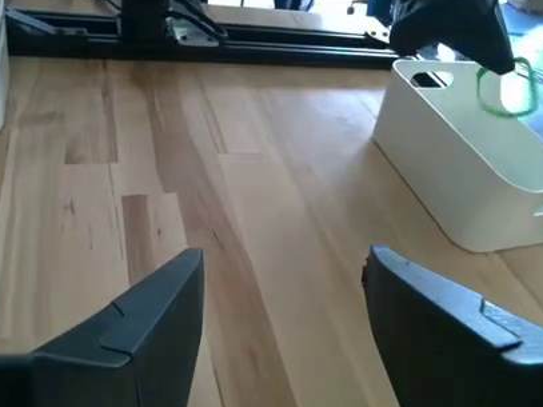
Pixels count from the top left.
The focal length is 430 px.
How far are the tips of the gripper jaws from the basket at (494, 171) in mm?
About 279 millimetres

